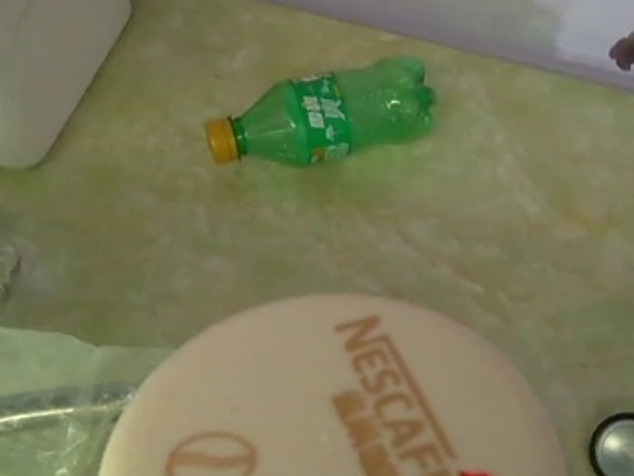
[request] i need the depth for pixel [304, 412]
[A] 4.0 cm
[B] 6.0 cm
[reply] B
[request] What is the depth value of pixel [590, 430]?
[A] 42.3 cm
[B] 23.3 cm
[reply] A
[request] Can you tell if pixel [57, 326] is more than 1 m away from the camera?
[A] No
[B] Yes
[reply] A
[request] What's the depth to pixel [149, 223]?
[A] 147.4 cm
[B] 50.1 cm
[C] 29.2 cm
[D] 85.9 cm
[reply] B
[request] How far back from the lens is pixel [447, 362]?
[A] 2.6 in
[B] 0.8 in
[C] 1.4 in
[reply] A
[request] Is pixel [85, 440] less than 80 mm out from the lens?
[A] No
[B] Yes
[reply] A
